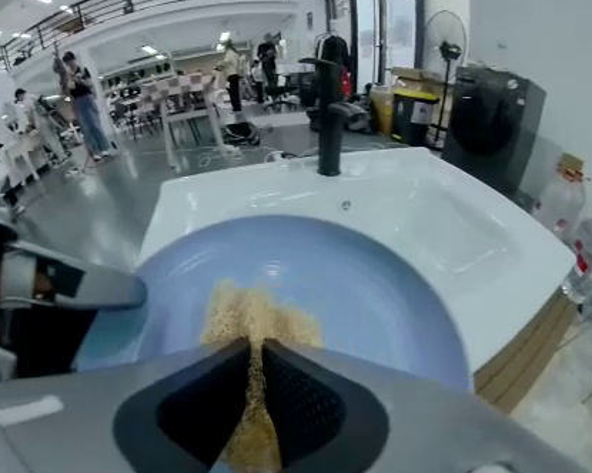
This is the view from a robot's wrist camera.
Of the spot at column 116, row 167 and the spot at column 341, row 171, which one is farther from the camera?
Answer: the spot at column 116, row 167
From where the camera is, is the spot at column 113, row 188 the more distant one compared to the spot at column 371, row 80? Yes or no?
Answer: no
Quick check: how far is the spot at column 213, row 274 from the spot at column 113, row 188, in feet?
Answer: roughly 7.3 feet
Under 0.7 feet from the camera, the spot at column 213, row 274? Yes or no?
Answer: yes
the depth at the spot at column 381, row 134, in feet?
Answer: roughly 7.8 feet
